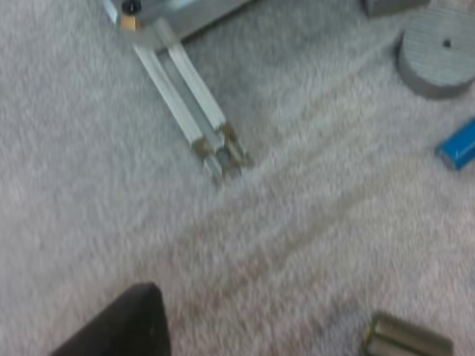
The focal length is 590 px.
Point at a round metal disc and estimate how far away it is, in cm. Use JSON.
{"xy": [446, 40], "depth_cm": 33.6}
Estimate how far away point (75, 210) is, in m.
0.346
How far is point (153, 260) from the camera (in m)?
0.338
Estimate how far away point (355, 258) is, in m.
0.335
